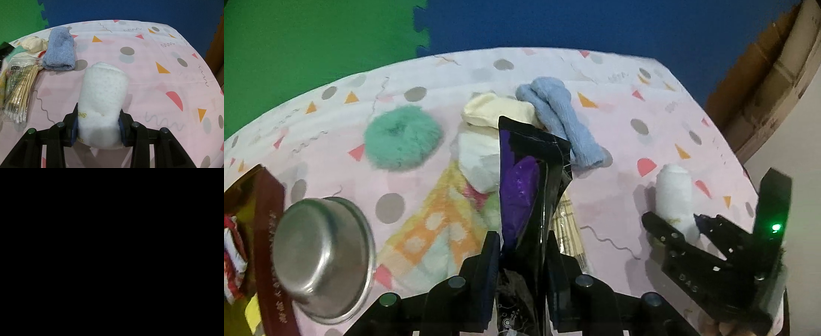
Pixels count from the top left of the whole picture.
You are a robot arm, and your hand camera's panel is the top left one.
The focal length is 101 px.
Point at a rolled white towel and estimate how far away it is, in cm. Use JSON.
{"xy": [104, 96], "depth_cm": 8.7}
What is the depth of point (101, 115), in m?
0.083
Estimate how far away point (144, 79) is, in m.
0.150
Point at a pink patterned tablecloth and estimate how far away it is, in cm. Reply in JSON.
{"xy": [164, 80], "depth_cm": 14.4}
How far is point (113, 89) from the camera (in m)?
0.089
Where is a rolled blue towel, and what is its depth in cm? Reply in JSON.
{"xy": [59, 50], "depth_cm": 16.6}
